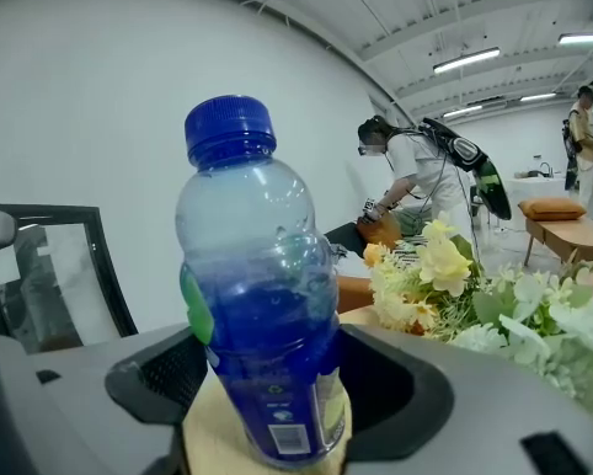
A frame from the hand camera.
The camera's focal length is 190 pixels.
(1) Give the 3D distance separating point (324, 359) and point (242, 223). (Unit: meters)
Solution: Approximately 0.067 m
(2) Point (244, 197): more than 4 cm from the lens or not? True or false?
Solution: True
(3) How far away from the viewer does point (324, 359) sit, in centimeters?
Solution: Approximately 7.3 cm
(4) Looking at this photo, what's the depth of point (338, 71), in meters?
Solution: Approximately 1.826 m
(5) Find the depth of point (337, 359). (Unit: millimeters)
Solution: Approximately 80 mm
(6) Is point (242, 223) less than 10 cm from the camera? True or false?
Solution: True
